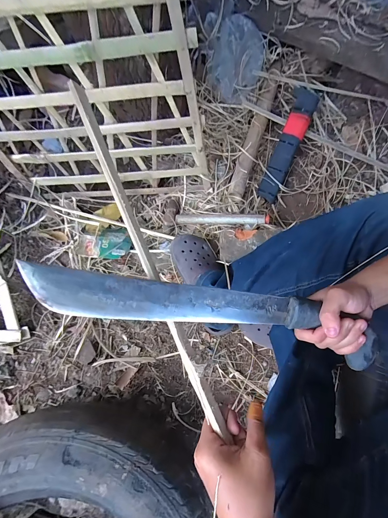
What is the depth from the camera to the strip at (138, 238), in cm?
26.4
